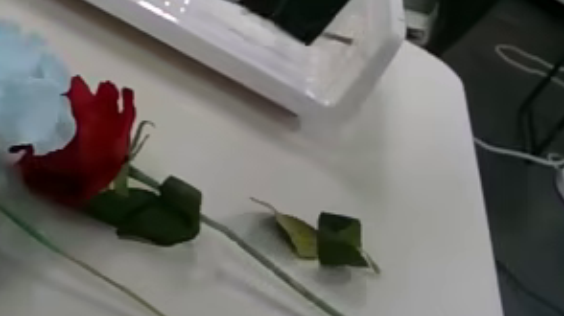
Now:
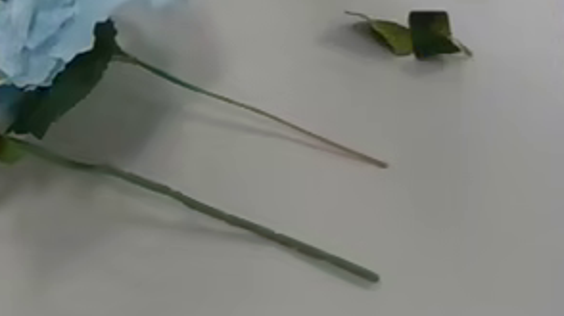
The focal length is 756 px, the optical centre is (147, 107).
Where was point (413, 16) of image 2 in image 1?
[323, 218]
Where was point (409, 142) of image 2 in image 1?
out of view
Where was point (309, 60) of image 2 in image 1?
[200, 243]
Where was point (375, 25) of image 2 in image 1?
[280, 220]
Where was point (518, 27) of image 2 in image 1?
[433, 253]
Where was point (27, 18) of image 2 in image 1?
out of view
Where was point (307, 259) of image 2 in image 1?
out of view
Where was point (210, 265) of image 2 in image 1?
out of view
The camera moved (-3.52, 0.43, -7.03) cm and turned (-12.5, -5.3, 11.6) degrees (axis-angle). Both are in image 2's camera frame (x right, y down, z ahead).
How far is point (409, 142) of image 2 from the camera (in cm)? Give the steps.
Same point in image 1: out of view, so can't triangulate
Depth ≈ 52.7 cm
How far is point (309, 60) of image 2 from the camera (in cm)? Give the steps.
Same point in image 1: (200, 243)
Lens distortion: small
Without the rotation = (200, 243) rotated by (12.5, 5.3, -11.6) degrees = (279, 58)
Parallax in x = 279 - 309 = -30 px
Pixels from centre = 279 - 147 = 132 px
Depth = (focal length × move right - pixels from centre × move ahead) / parallax = (756 × (-3.52) - 132 × (-7.03)) / (-30) = (-2661.12 - (-927.96)) / (-30) = -1733.16 / (-30) = 57.8 cm
